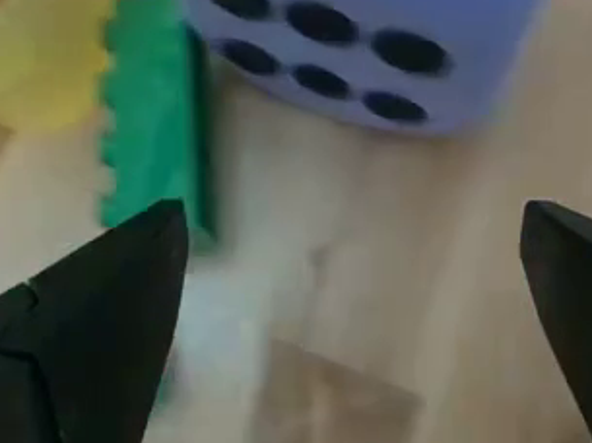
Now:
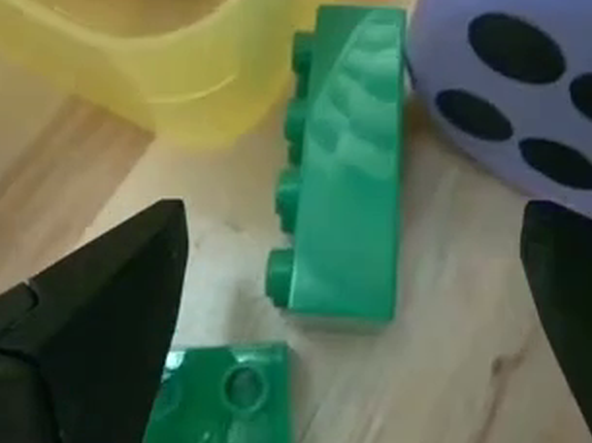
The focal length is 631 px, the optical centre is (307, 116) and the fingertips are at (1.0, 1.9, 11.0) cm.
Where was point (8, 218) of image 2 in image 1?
out of view
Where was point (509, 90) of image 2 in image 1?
[256, 30]
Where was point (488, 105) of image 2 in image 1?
[255, 48]
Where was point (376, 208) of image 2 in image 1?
[180, 144]
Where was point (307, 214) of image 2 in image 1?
[134, 163]
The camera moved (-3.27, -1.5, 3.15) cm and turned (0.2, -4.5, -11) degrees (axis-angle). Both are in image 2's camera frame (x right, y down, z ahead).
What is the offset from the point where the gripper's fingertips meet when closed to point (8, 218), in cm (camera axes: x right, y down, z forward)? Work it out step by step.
Match in image 1: out of view, so can't triangulate
Depth by eye: about 15.1 cm
Right of the camera = (x - centre x) * depth / focal length = (8 - 307) * 15.1 / 631 = -7.2 cm
Down from the camera = (y - centre y) * depth / focal length = (218 - 116) * 15.1 / 631 = 2.4 cm
Offset = (right, down, depth) - fingertips = (-7.2, 2.4, 15.1) - (1.0, 1.9, 11.0) = (-8.2, 0.5, 4.1) cm
Between the fingers? no
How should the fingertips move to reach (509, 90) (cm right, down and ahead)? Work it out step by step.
Match in image 1: (256, 30)
Lens distortion: small
Without the rotation = (256, 30) rotated by (-0.2, 4.5, 11) degrees = (322, 29)
Shift in x = 322 - 509 = -187 px
Pixels from centre = 322 - 307 = 15 px
Depth = (focal length * move right - pixels from centre * move ahead) / shift = (631 * (-3.27) - 15 * 3.15) / (-187) = (-2063.37 - 47.25) / (-187) = -2110.62 / (-187) = 11.3 cm
Right of the camera = (x - centre x) * depth / focal length = (509 - 307) * 11.3 / 631 = 3.6 cm
Down from the camera = (y - centre y) * depth / focal length = (90 - 116) * 11.3 / 631 = -0.5 cm
Offset = (right, down, depth) - fingertips = (3.6, -0.5, 11.3) - (1.0, 1.9, 11.0) = (2.6, -2.4, 0.3) cm
Between the fingers? no
